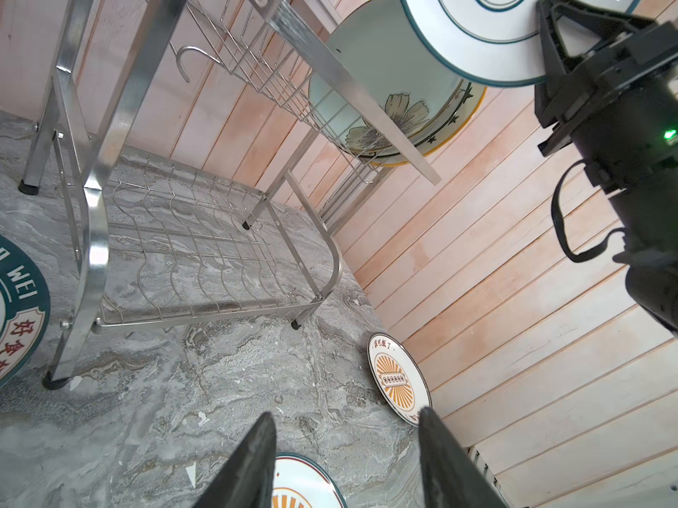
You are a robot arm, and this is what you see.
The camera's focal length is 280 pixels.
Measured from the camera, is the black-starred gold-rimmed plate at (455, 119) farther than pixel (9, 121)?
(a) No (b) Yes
a

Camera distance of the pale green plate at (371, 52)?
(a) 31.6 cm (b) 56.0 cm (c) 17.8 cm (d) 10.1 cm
a

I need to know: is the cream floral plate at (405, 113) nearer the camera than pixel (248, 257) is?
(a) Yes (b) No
a

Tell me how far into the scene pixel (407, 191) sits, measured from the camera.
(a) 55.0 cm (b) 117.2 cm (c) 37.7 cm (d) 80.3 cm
d

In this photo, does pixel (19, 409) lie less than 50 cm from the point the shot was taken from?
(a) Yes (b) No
a

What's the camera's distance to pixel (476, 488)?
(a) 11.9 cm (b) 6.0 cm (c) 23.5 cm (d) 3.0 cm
b

